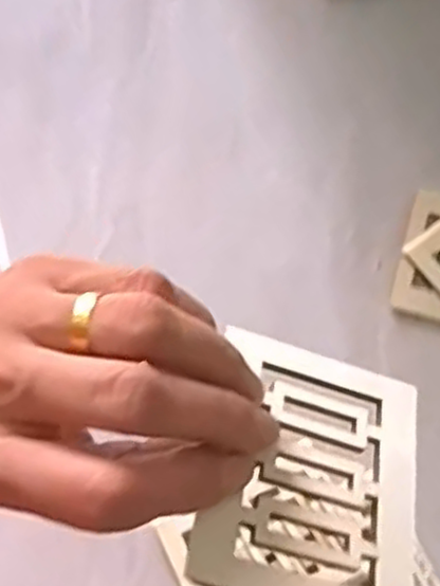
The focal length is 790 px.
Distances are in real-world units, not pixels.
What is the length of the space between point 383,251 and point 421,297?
0.031 m

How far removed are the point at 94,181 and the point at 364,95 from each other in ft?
0.503

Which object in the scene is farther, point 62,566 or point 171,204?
point 171,204

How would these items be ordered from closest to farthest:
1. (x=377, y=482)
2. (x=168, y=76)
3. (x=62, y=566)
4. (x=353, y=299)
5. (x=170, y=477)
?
(x=170, y=477)
(x=377, y=482)
(x=62, y=566)
(x=353, y=299)
(x=168, y=76)

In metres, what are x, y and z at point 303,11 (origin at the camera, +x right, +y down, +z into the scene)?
(0.047, -0.158, 0.448)

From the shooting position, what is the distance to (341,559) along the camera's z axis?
21.9cm

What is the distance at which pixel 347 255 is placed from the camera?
400mm

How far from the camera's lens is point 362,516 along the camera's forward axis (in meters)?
0.228

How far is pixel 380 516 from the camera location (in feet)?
0.754

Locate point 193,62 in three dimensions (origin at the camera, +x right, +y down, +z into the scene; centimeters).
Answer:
(-1.5, -12.5, 43.6)

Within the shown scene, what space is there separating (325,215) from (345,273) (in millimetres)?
33

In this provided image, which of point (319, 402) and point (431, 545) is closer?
point (319, 402)

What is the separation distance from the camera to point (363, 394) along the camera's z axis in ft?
0.832

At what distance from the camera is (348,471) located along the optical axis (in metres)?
0.235

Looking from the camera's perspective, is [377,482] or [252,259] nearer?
[377,482]

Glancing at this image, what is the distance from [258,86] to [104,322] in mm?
267

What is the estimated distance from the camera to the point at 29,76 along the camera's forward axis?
42.7 cm

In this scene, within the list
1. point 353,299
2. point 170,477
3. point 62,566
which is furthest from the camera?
point 353,299

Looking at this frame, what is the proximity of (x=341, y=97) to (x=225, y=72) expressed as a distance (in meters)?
0.064

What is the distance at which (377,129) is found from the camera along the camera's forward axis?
1.392 feet

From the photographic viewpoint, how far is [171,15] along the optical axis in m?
0.445

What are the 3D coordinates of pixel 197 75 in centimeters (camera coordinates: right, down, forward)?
(-1.2, -11.8, 43.3)

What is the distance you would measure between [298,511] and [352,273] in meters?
0.195
